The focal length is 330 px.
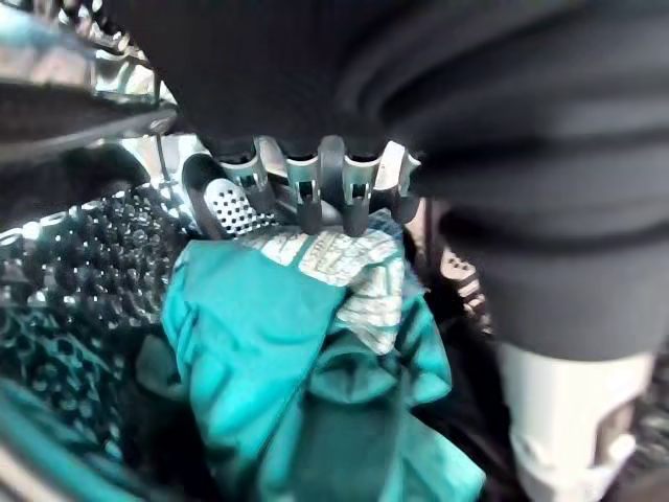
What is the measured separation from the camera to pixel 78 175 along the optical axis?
13.0cm

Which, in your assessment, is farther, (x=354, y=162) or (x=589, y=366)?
(x=354, y=162)

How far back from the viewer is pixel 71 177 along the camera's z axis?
12.9 cm

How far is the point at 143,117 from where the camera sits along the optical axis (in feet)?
0.399

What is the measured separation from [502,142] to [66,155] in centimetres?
14.9

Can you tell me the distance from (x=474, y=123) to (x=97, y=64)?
0.133 meters

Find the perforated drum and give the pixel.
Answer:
(95,260)

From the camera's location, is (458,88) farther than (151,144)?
No

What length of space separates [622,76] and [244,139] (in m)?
0.071

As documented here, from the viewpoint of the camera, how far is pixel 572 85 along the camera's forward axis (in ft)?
0.141

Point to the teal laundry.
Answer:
(302, 387)

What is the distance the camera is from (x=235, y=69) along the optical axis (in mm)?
57

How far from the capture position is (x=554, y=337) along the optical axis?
73 mm

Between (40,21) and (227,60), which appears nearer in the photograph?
(227,60)

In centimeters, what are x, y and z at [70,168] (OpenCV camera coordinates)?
(-10.5, -3.9, 12.7)

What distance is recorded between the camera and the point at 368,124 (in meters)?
0.065

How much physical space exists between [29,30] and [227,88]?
0.093m

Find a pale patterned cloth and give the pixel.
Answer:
(351,272)

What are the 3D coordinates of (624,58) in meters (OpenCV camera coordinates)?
(0.035, -0.026, 0.040)

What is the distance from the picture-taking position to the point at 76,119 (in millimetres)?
101
